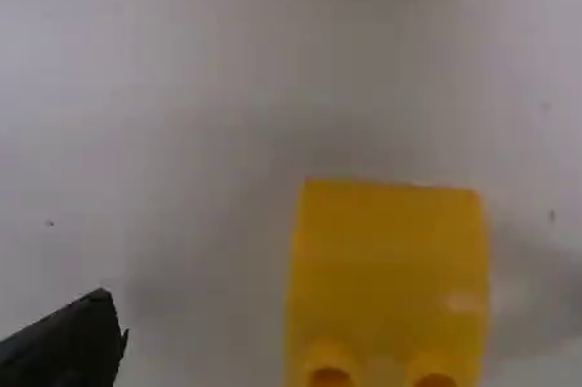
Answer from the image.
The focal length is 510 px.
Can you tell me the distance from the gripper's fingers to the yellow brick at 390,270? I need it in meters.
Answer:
0.026
